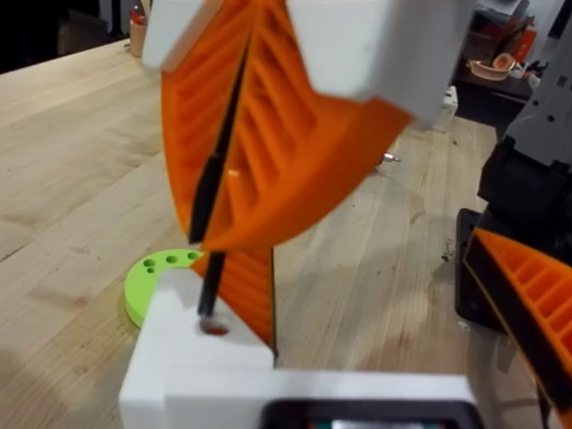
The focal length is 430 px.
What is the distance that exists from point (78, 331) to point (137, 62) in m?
0.628

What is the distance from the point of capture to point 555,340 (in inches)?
3.96

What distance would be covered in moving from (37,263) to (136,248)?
8.3 centimetres

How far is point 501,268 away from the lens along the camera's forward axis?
12.3 cm

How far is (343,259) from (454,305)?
114mm

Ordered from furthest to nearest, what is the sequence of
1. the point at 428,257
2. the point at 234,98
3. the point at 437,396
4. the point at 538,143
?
the point at 428,257 → the point at 538,143 → the point at 234,98 → the point at 437,396

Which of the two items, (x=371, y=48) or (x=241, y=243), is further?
(x=241, y=243)

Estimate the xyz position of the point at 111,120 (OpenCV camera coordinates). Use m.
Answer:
(-0.246, -0.132, 0.603)

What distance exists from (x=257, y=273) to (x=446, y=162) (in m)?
0.643

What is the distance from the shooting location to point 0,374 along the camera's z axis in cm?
28.2

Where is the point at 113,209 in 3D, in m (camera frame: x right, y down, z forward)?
(-0.180, -0.006, 0.446)

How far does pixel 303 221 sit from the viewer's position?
129 mm

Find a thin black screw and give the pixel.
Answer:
(211,284)

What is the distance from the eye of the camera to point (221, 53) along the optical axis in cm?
14.6

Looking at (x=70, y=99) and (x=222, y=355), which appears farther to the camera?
(x=70, y=99)

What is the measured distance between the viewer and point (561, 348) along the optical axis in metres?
0.099

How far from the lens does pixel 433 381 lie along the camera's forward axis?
7.0 cm

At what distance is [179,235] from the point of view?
43.3 cm
